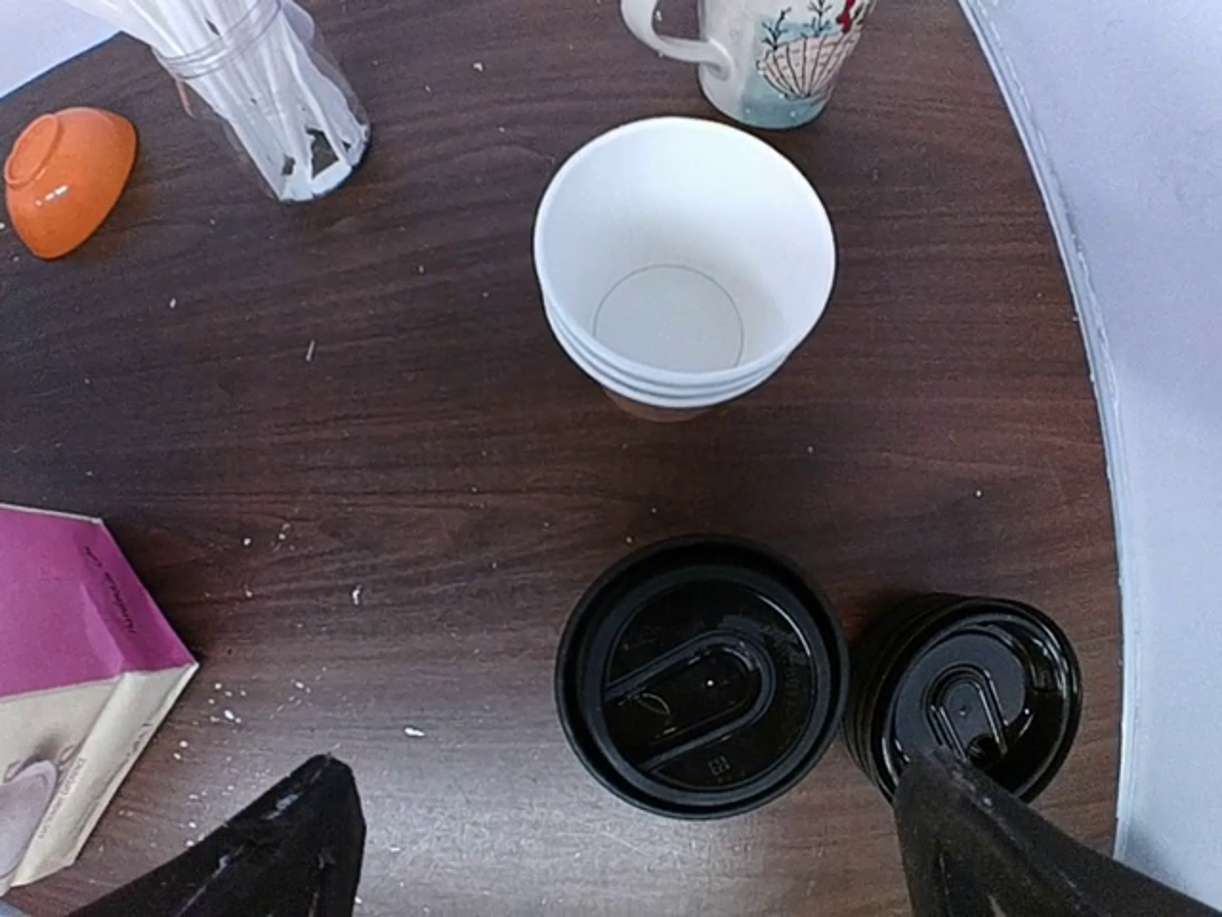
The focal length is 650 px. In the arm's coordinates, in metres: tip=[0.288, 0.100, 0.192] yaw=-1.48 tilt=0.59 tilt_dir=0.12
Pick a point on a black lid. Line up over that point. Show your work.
Black lid: at (701, 667)
Going straight down, the gripper lands at: (633, 703)
Error right in the image ≈ 0.019 m
Error up in the image ≈ 0.009 m
Image right, in the arm's axes = (cos(yaw), sin(yaw)) = (cos(-1.48), sin(-1.48)) = (0.091, -0.996)
Image up, in the arm's axes = (-sin(yaw), cos(yaw)) = (0.996, 0.091)
Move = error right * image right + error up * image up = 0.019 * (0.091, -0.996) + 0.009 * (0.996, 0.091) = (0.011, -0.018) m
Target = tip + move = (0.288, 0.100) + (0.011, -0.018) = (0.299, 0.082) m
Distance to move = sqrt(0.011^2 + (-0.018)^2) = 0.021 m
Lined up already (within 0.02 m)? 0.021 >= 0.02, so no
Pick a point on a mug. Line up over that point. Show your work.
Mug: at (770, 56)
Going straight down, the gripper lands at: (633, 703)
Error right in the image ≈ 0.069 m
Error up in the image ≈ 0.262 m
Image right, in the arm's axes = (cos(yaw), sin(yaw)) = (cos(-1.48), sin(-1.48)) = (0.091, -0.996)
Image up, in the arm's axes = (-sin(yaw), cos(yaw)) = (0.996, 0.091)
Move = error right * image right + error up * image up = 0.069 * (0.091, -0.996) + 0.262 * (0.996, 0.091) = (0.267, -0.045) m
Target = tip + move = (0.288, 0.100) + (0.267, -0.045) = (0.555, 0.055) m
Distance to move = sqrt(0.267^2 + (-0.045)^2) = 0.271 m
Lined up already (within 0.02 m)? 0.271 >= 0.02, so no
